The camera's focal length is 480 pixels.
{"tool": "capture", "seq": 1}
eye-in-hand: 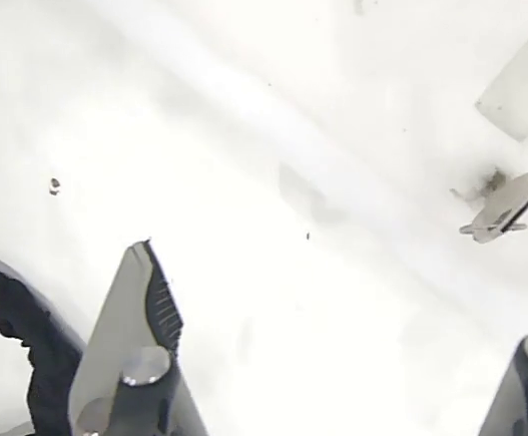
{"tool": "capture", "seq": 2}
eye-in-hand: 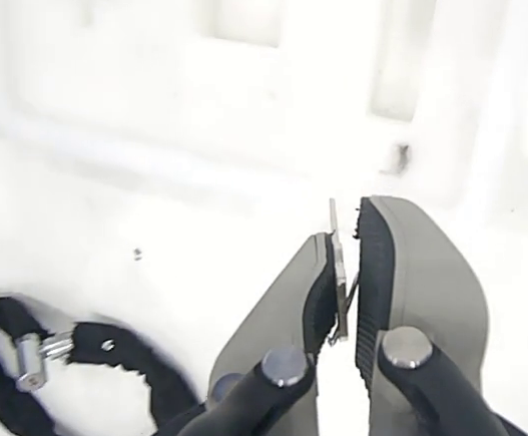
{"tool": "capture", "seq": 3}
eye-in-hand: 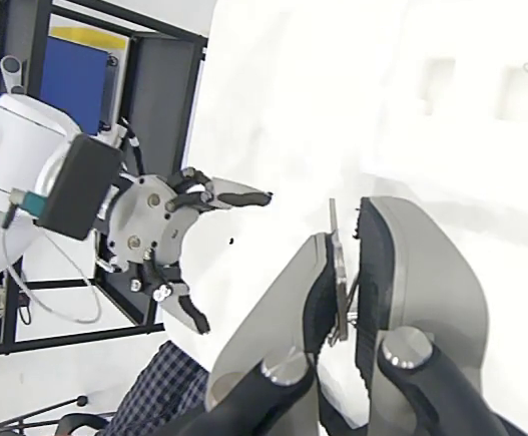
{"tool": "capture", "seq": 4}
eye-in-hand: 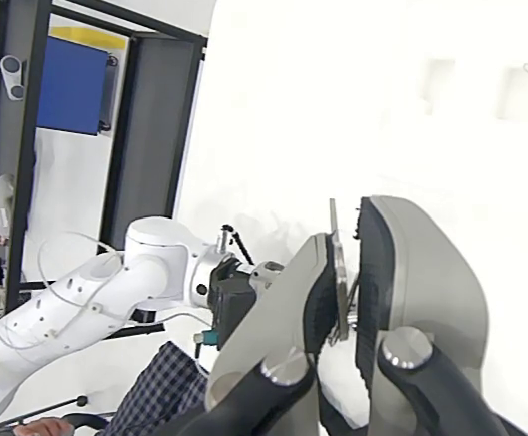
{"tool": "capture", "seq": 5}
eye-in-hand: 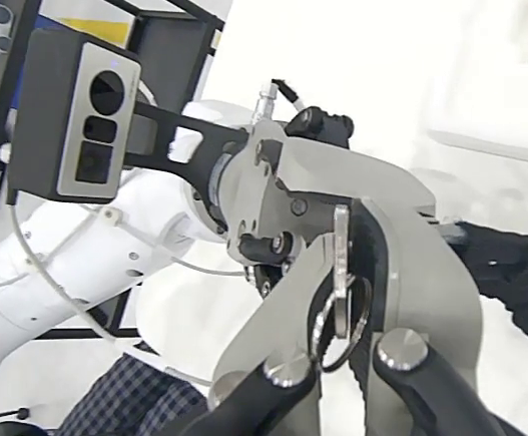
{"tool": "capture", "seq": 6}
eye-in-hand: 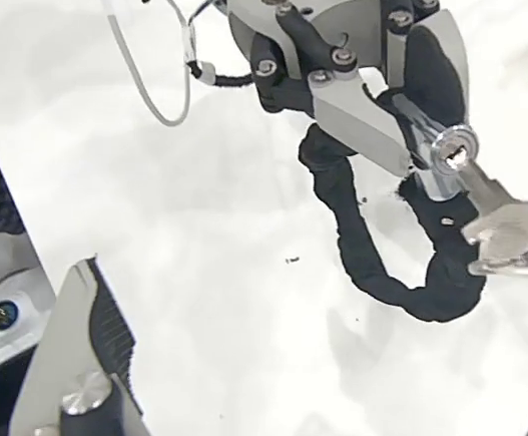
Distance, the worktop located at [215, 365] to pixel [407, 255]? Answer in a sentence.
A string stretched from the worktop located at [215, 365] to pixel [407, 255] would measure 19.4 cm.
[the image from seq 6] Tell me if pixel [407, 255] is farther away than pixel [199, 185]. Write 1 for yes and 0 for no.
0
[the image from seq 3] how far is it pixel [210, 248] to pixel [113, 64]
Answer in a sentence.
Measured point to point, pixel [210, 248] and pixel [113, 64] are 180.5 cm apart.
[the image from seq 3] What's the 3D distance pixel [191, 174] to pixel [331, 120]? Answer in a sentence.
Between pixel [191, 174] and pixel [331, 120], the distance is 22.8 cm.
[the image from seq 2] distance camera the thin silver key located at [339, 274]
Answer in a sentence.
The distance between the camera and the thin silver key located at [339, 274] comes out to 11.5 cm.
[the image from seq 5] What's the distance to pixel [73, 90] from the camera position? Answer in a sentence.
Seen from the camera, pixel [73, 90] lies at a depth of 20.1 cm.
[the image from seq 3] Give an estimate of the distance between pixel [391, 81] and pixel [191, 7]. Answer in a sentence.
The 3D distance between pixel [391, 81] and pixel [191, 7] comes to 166.3 cm.
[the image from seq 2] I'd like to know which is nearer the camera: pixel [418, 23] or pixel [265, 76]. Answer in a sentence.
Checking pixel [418, 23] against pixel [265, 76], the one with less depth is pixel [418, 23].
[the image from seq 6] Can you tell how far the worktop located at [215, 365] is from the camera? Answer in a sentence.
The camera is separated from the worktop located at [215, 365] by 43.3 cm.
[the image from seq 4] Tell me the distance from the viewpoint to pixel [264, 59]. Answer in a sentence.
The z-distance from the camera to pixel [264, 59] is 68.8 cm.
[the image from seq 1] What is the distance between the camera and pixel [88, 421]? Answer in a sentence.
The camera sees pixel [88, 421] at a depth of 9.0 cm.
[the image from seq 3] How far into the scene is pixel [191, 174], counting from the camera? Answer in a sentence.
The range from the camera to pixel [191, 174] is 43.5 cm.
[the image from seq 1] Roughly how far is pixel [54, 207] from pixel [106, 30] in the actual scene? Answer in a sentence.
Measured in 3D, the distance from pixel [54, 207] to pixel [106, 30] is 9.6 cm.
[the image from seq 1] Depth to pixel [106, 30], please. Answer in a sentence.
The depth of pixel [106, 30] is 22.7 cm.
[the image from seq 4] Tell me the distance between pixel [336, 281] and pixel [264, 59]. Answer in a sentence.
The 3D distance between pixel [336, 281] and pixel [264, 59] comes to 62.0 cm.
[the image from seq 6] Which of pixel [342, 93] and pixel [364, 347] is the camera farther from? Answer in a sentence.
Comparing pixel [342, 93] with pixel [364, 347], the object at greater depth is pixel [364, 347].
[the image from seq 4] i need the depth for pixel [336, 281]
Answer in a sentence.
In camera coordinates, pixel [336, 281] has a depth of 11.5 cm.
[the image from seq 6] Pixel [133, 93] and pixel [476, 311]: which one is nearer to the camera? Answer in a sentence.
Of pixel [133, 93] and pixel [476, 311], the one in front from the camera's view is pixel [476, 311].
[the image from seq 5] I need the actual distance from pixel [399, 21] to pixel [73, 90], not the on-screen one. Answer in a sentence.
The distance from pixel [399, 21] to pixel [73, 90] is 37.6 cm.
